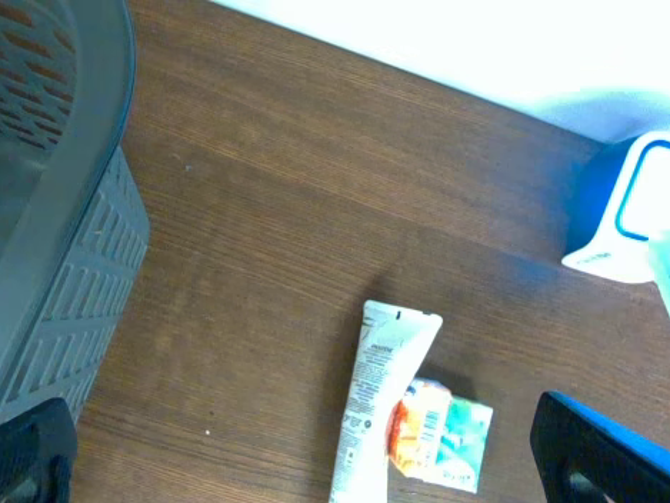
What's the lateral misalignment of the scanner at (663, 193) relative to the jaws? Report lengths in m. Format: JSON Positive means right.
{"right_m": 0.311}

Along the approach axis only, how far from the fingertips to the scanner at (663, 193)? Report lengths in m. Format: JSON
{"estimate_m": 0.315}

